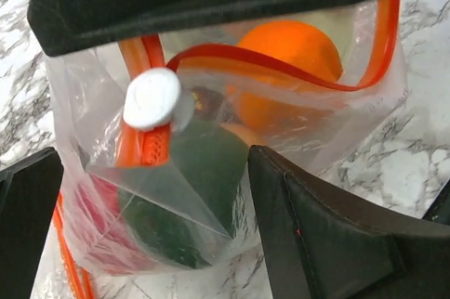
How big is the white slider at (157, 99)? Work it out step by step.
Actual size: about 1.5 cm
Endpoints: (125, 99), (193, 99)
Size in pixels = 193 - 125 = 68 px
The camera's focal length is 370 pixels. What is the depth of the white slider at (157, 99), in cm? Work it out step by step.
Depth = focal length * actual size / size in pixels = 370 * 1.5 / 68 = 8.2 cm
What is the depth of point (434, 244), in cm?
4.6
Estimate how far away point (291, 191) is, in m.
0.100
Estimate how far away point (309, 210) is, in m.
0.087
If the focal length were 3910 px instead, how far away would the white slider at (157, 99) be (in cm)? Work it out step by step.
Depth = focal length * actual size / size in pixels = 3910 * 1.5 / 68 = 86.2 cm
